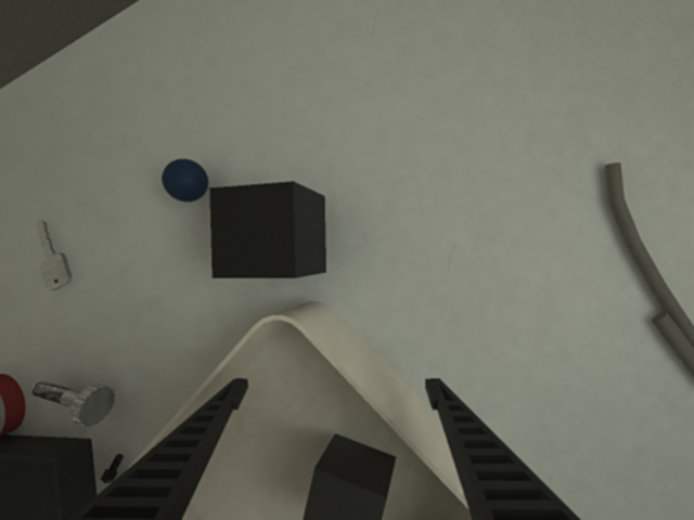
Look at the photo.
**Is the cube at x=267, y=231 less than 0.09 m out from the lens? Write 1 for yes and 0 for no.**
0

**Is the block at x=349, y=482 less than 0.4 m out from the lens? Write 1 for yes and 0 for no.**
1

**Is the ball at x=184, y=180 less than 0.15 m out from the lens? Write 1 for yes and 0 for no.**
0

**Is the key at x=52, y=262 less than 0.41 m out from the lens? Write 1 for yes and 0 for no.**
1

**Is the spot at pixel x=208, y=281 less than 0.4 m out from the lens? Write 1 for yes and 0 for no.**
1

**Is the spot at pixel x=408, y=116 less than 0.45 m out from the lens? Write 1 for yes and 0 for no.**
1

